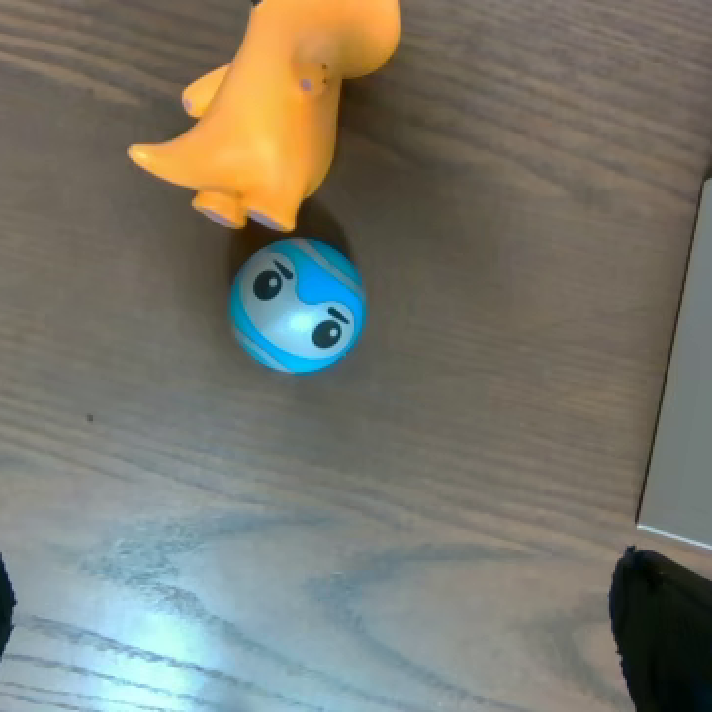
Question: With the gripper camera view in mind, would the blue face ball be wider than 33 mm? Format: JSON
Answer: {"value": true}

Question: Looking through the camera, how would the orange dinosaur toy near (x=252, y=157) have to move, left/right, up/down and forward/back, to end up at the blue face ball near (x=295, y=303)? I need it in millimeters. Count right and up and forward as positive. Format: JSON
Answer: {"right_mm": 18, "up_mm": -60, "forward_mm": -7}

